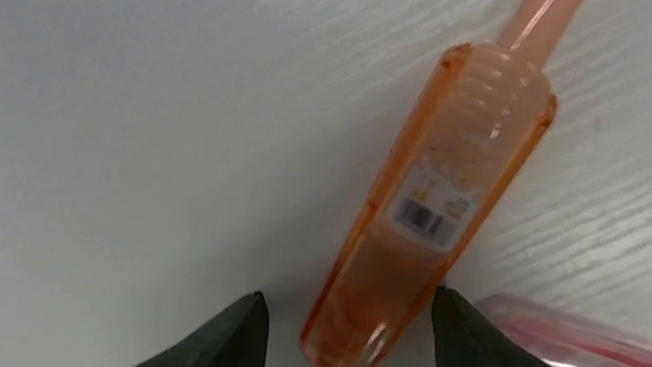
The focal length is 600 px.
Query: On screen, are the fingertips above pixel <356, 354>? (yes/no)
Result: yes
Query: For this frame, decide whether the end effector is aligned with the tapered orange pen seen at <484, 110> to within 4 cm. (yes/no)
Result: no
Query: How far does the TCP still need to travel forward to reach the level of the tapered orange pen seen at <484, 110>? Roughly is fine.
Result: 2 cm
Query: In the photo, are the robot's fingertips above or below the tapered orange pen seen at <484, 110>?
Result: below
